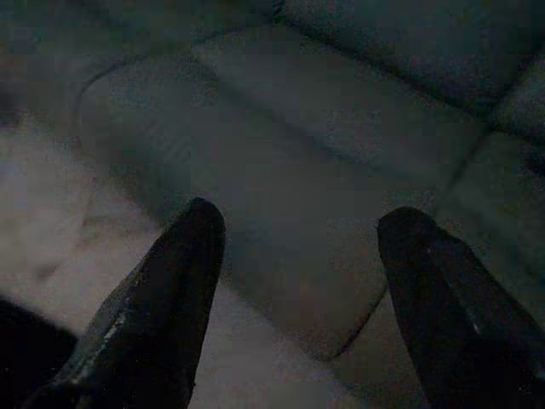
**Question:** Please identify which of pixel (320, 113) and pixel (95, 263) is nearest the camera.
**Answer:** Pixel (320, 113)

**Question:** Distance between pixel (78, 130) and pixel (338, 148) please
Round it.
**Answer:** 0.40 m

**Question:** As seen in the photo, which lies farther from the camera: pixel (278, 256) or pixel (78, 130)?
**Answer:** Pixel (78, 130)

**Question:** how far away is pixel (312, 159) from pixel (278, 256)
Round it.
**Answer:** 0.14 m

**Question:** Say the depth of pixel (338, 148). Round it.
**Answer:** 0.49 m

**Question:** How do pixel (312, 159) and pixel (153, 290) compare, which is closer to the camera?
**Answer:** Pixel (153, 290)

